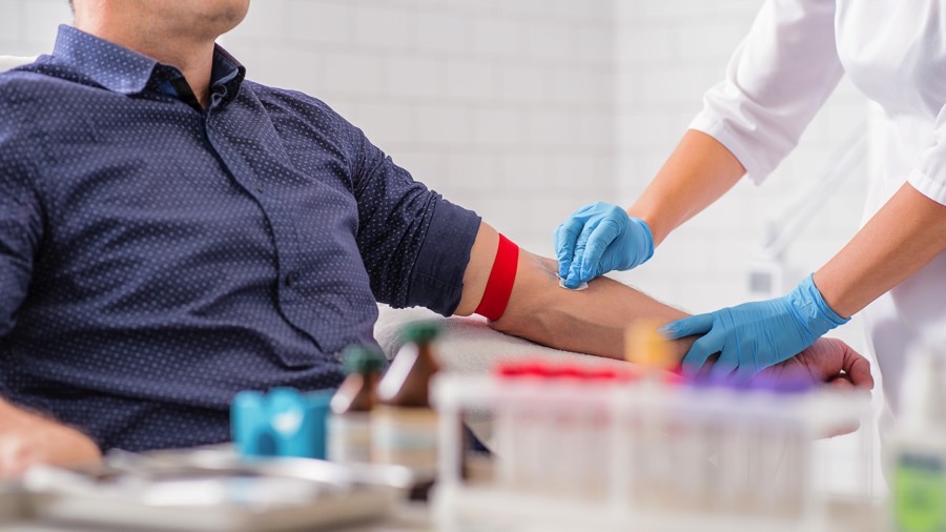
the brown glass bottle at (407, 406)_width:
4 cm
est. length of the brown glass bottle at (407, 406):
10 cm
